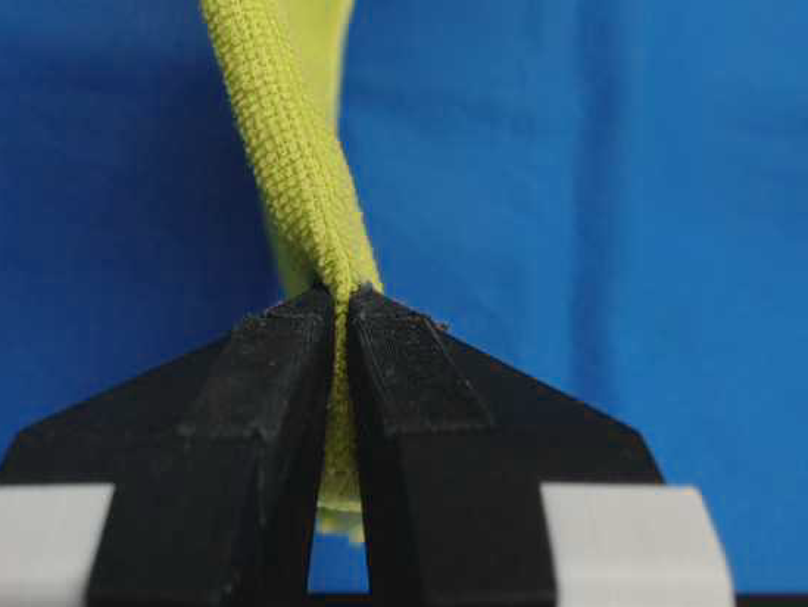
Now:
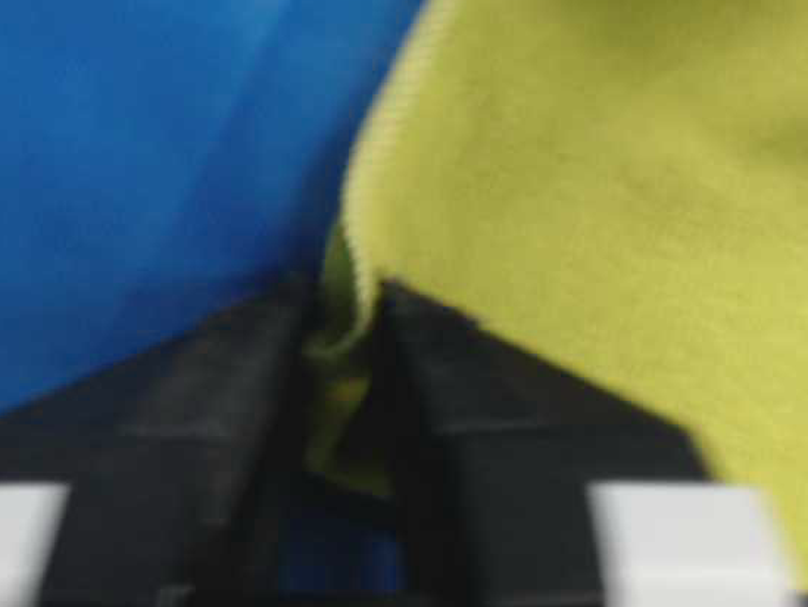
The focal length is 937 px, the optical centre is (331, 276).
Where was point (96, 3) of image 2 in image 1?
out of view
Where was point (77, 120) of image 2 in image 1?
out of view
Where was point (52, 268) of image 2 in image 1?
out of view
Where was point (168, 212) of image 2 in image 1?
out of view
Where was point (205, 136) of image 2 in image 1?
out of view
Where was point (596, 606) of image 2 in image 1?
on the gripper
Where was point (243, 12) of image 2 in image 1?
out of view
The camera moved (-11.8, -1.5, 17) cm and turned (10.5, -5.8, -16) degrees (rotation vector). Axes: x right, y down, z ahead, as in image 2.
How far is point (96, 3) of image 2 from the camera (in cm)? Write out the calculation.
Same point in image 1: out of view, so can't triangulate
Estimated depth: about 16.7 cm
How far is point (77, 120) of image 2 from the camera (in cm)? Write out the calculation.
Same point in image 1: out of view, so can't triangulate
Estimated depth: about 16.0 cm
